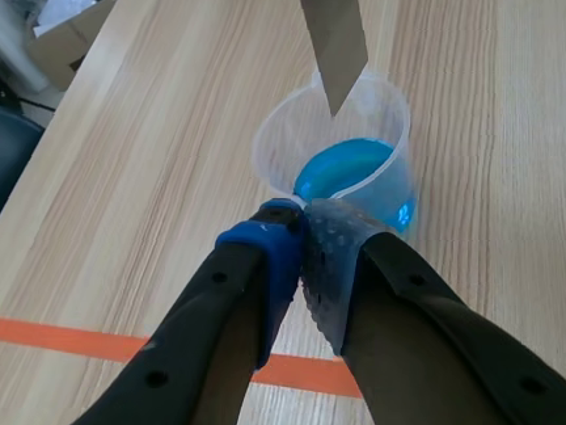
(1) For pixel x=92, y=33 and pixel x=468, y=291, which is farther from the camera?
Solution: Comparing how far pixel x=92, y=33 and pixel x=468, y=291 are from the camera, the farther is pixel x=92, y=33.
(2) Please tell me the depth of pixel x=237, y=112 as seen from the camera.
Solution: The picture puts pixel x=237, y=112 at a depth of 18.8 in.
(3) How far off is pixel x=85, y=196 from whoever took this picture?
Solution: The distance from the camera to pixel x=85, y=196 is 19.4 in.
